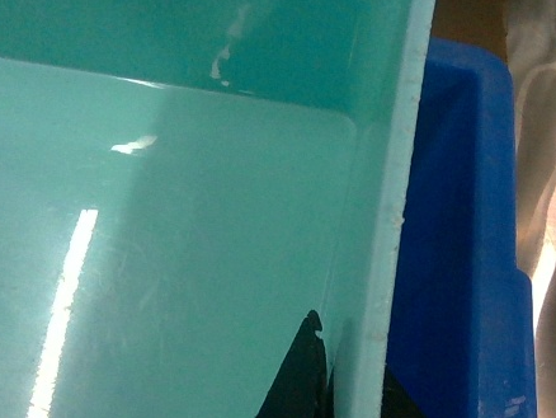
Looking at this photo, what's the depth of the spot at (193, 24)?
Roughly 16.4 cm.
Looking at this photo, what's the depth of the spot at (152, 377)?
Roughly 15.7 cm.
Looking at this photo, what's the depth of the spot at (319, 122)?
Roughly 18.5 cm.
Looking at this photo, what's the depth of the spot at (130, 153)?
Roughly 18.2 cm.
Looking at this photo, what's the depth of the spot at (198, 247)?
Roughly 17.2 cm.
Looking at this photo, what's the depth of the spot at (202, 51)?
Roughly 17.4 cm.
